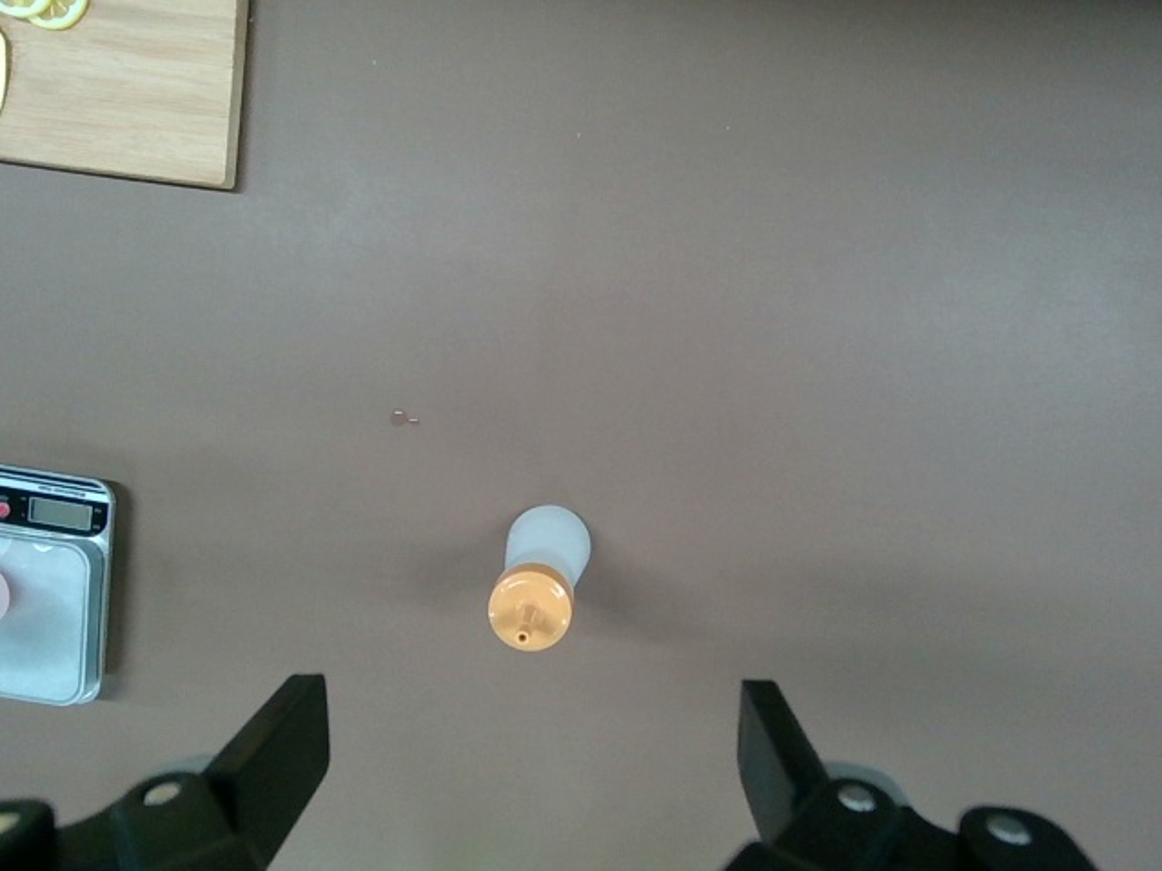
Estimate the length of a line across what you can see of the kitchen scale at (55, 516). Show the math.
True span: about 19.9 cm
Opposite edges: (57, 474), (57, 704)
Apparent span = 704 - 474 = 230 px
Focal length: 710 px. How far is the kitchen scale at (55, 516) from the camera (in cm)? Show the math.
Depth = focal length * true span / apparent span = 710 * 19.9 / 230 = 61.4 cm
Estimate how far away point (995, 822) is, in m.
0.098
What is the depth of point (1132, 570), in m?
0.584
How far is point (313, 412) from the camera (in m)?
0.599
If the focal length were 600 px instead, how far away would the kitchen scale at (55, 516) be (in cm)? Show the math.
Depth = focal length * true span / apparent span = 600 * 19.9 / 230 = 51.9 cm
